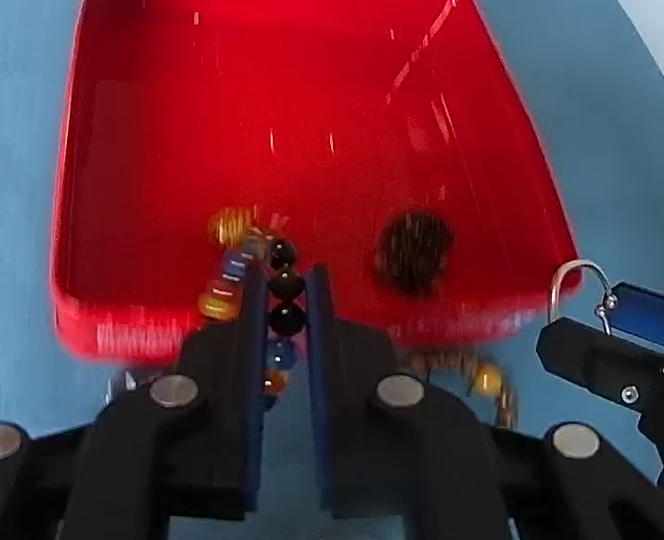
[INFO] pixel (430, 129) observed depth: 36.7 centimetres.
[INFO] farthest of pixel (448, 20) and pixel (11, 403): Pixel (448, 20).
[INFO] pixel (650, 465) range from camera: 31.5 centimetres.
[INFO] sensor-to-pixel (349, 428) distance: 8.3 centimetres.
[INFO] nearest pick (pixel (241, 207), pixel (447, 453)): Pixel (447, 453).
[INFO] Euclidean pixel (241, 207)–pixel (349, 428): 21.9 centimetres.
